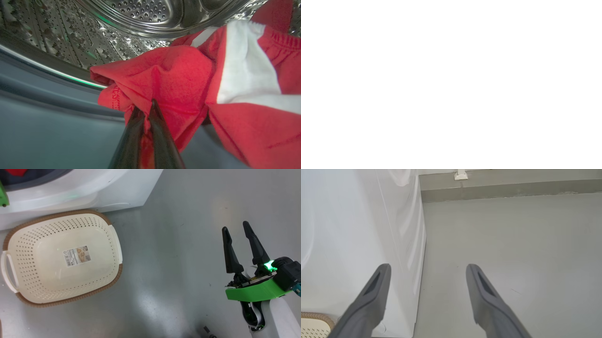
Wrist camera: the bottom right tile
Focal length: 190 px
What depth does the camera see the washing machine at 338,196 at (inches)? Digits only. 8.2
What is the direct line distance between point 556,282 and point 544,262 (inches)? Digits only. 3.5
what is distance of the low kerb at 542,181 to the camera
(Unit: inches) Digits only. 39.5
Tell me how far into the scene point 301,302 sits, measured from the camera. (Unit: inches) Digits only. 13.4
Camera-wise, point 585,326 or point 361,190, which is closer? point 361,190
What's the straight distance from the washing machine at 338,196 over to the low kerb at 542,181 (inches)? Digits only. 40.3
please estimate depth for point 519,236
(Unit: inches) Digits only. 31.0
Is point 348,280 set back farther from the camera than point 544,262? no
